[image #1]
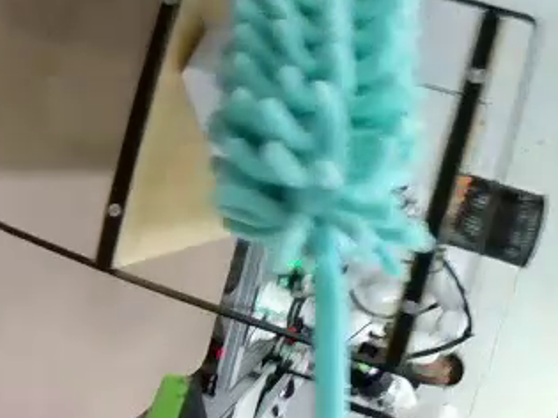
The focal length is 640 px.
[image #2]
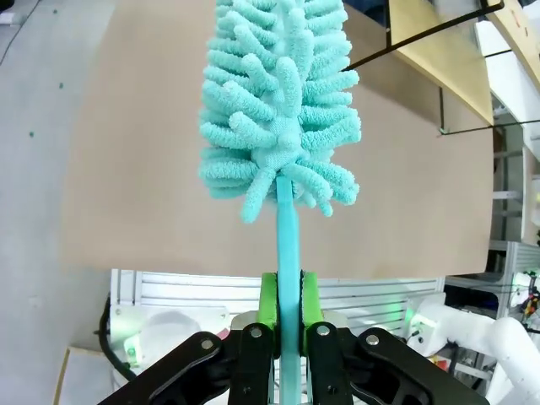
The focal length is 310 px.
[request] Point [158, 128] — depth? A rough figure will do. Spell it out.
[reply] four hundred sixteen millimetres
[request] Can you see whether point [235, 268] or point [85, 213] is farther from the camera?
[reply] point [235, 268]
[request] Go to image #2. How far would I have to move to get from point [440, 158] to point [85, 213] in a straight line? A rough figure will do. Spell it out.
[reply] eight hundred three millimetres
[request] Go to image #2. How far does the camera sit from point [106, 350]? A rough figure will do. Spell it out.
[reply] four hundred seventy-seven millimetres
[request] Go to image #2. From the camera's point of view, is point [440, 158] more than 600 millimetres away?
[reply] yes
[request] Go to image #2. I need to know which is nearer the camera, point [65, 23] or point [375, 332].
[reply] point [375, 332]
